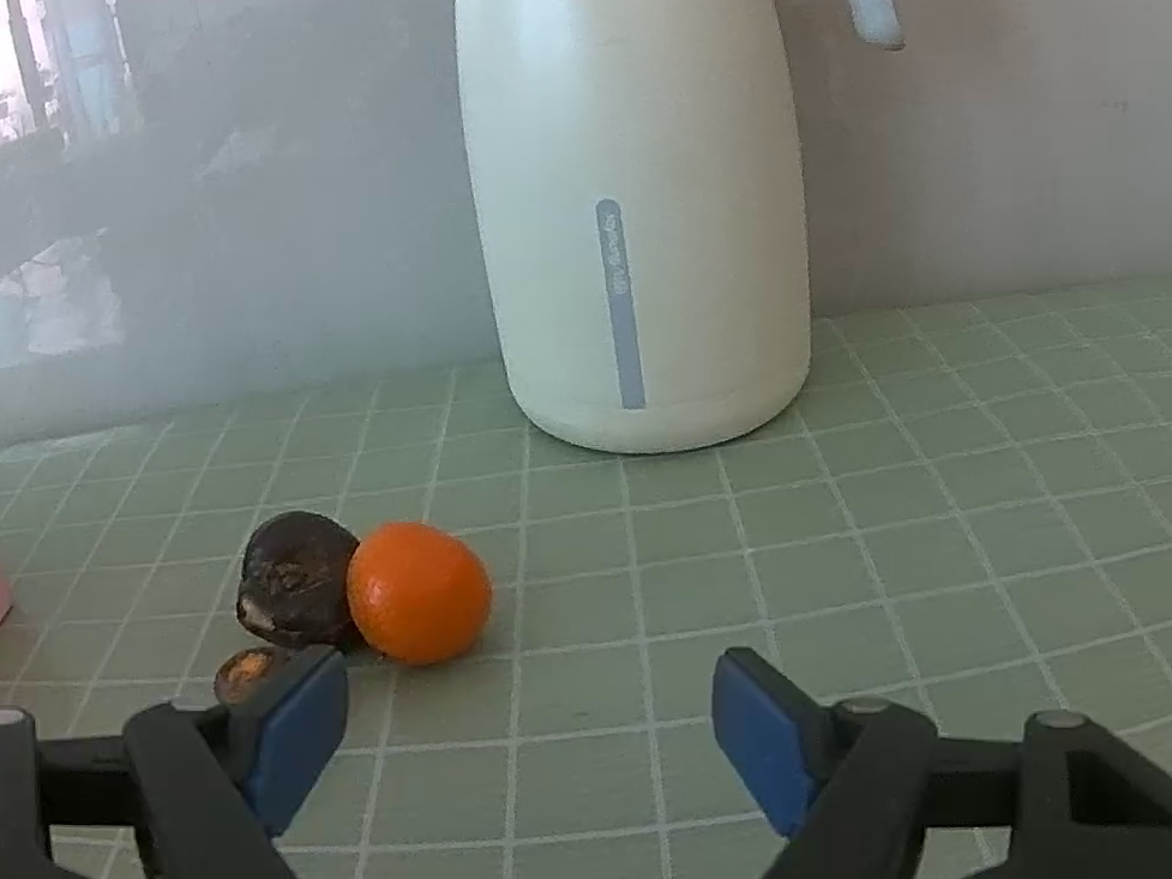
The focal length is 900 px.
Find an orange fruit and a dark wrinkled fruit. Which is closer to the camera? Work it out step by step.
Orange fruit: at (415, 583), depth ≈ 25.1 cm
Dark wrinkled fruit: at (295, 557), depth ≈ 28.5 cm
Comparison: 25.1 < 28.5
Closer to the camera: orange fruit
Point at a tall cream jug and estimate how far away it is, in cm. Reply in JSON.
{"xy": [621, 53], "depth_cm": 28.2}
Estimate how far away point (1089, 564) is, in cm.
25.0
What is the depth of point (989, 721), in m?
0.211
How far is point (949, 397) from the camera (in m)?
0.351
